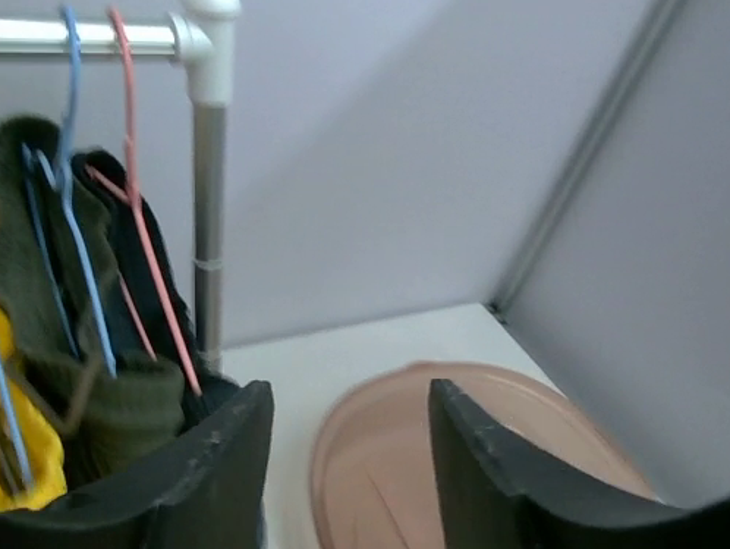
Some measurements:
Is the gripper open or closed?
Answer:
The gripper is open.
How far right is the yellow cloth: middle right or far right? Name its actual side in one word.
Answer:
Left
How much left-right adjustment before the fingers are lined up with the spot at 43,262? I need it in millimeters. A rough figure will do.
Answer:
Around 223 mm to the left.
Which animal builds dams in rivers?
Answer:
Beavers build dams in rivers.
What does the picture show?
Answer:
Clothes hang from a white and metal rack beside a large pinkish basin on a white surface, with pale walls behind and dark gripper fingers in front.
